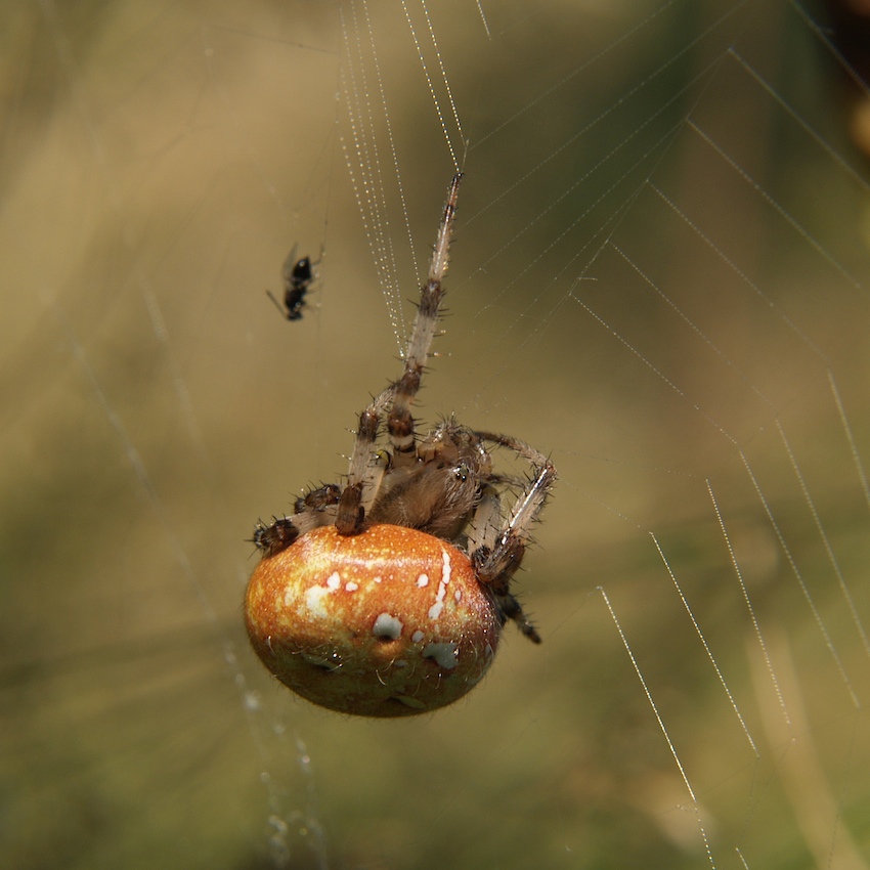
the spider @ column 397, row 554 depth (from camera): 2.3 inches
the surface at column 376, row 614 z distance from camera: 2.2 inches
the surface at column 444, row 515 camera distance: 2.6 inches
